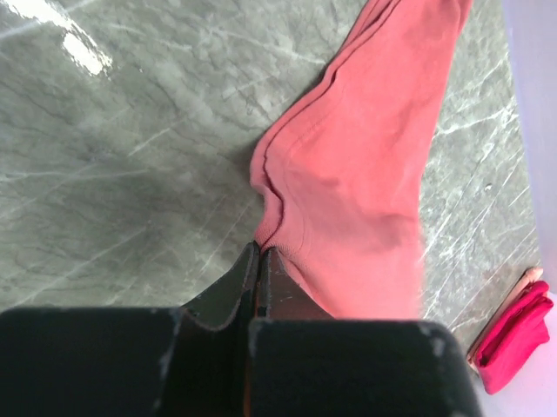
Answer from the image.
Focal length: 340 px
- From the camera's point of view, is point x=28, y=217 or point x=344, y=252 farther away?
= point x=344, y=252
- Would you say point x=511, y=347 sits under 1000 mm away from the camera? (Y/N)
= Y
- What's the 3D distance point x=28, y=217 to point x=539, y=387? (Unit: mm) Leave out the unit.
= 1085
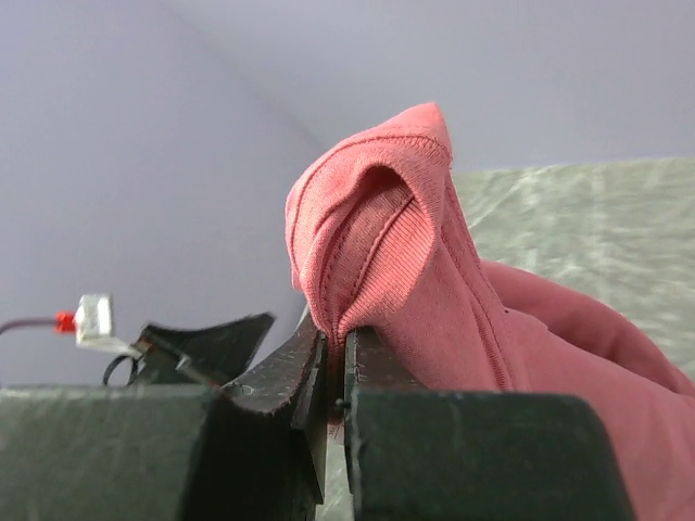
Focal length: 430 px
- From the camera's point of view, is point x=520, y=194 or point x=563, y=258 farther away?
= point x=520, y=194
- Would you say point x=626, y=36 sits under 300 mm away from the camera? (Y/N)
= N
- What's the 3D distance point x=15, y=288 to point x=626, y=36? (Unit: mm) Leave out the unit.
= 882
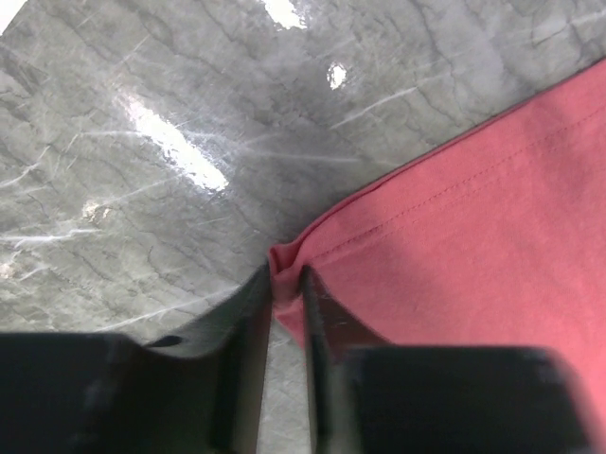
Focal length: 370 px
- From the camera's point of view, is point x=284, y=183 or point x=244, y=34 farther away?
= point x=284, y=183
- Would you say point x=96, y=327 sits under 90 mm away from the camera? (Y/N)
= N
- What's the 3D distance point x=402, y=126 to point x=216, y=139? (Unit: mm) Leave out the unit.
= 66
